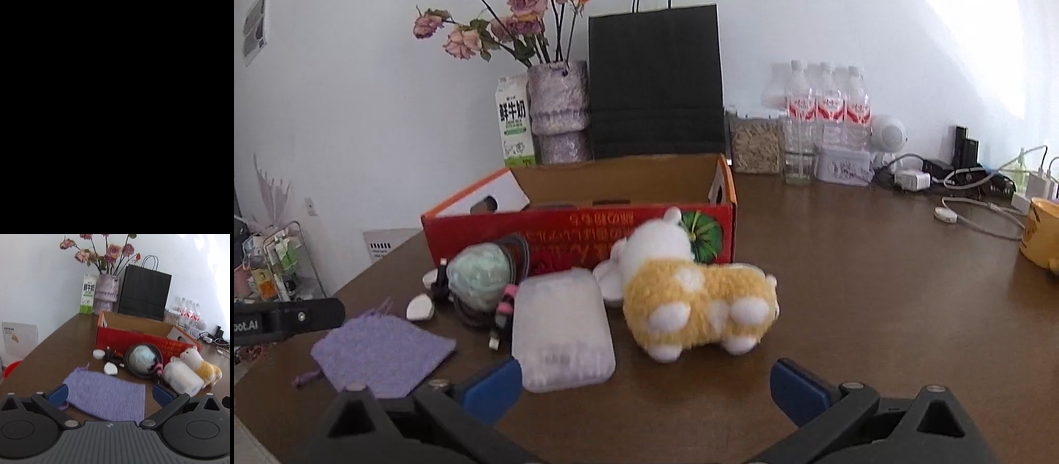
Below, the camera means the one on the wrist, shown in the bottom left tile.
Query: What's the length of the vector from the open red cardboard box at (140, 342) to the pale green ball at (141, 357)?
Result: 8 centimetres
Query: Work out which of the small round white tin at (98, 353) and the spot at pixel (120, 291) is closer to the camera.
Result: the small round white tin at (98, 353)
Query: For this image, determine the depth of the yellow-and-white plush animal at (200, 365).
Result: 27 centimetres
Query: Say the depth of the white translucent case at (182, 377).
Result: 24 centimetres
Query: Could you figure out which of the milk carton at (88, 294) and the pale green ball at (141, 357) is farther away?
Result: the milk carton
